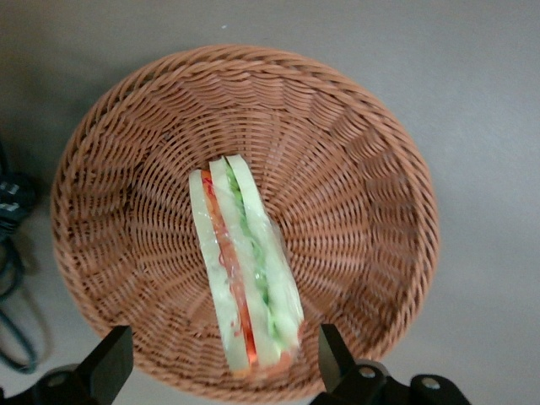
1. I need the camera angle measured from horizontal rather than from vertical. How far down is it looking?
74 deg
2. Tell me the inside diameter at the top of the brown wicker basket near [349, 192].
26.6 cm
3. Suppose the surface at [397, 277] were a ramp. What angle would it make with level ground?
63 deg
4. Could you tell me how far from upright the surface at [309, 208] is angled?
83 deg
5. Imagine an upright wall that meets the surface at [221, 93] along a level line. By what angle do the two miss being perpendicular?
59 deg
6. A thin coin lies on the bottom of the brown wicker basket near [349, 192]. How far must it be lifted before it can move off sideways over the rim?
4.5 cm
